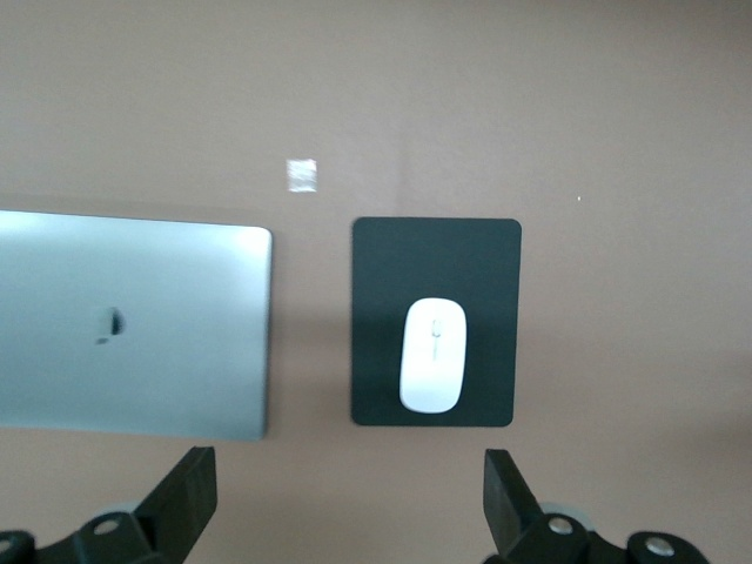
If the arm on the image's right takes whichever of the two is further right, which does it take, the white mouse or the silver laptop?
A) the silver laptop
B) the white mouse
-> B) the white mouse
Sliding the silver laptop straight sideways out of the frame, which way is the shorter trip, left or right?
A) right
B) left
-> B) left
